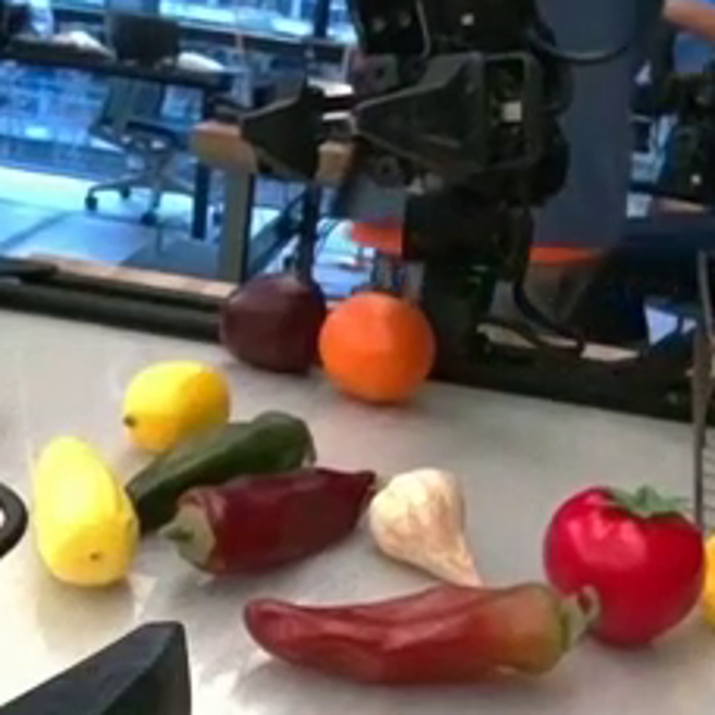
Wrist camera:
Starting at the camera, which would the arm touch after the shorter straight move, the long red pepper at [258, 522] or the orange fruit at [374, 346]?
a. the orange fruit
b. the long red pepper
b.
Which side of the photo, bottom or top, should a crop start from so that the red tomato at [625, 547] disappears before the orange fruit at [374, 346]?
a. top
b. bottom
b.
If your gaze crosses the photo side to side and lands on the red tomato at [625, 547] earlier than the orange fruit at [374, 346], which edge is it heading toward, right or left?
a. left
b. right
a.
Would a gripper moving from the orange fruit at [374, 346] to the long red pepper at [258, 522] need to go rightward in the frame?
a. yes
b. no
b.
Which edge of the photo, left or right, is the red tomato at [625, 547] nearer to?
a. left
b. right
b.
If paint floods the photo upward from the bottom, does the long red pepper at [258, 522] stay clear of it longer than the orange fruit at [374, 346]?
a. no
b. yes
a.
